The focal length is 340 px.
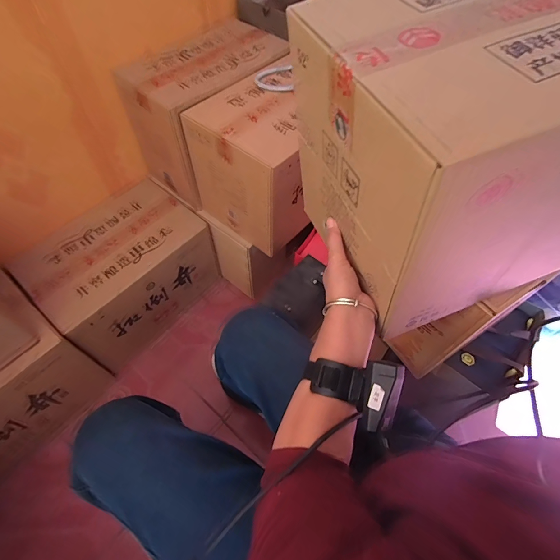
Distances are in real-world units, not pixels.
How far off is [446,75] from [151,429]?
0.508 metres

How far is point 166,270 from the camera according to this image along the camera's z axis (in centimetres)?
89.6

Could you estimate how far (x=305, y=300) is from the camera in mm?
709

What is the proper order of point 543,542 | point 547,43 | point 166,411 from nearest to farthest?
point 543,542 < point 547,43 < point 166,411

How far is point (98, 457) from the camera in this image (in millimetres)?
436

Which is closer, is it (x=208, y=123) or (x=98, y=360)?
(x=208, y=123)

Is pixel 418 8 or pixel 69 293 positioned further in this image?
pixel 69 293

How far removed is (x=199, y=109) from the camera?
0.719 metres

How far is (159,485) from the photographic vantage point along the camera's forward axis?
423 millimetres

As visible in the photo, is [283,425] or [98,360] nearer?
[283,425]

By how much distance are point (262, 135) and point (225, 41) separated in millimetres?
409

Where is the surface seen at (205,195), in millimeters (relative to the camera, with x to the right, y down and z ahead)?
(-197, -224, 893)

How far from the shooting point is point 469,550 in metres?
0.146

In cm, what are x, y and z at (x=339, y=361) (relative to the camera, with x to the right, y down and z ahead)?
(6.3, 8.6, 35.5)

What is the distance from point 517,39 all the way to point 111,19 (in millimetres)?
843

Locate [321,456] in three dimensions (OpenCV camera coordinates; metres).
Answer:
(0.038, 0.161, 0.305)

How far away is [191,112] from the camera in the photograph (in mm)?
718

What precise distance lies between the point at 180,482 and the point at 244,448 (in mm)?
496

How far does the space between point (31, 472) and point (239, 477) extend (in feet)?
2.108

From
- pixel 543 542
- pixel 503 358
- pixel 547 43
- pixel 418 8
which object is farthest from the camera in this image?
pixel 503 358

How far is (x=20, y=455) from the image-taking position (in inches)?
31.18

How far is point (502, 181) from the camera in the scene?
22.5 cm

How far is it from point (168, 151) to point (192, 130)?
14.7cm
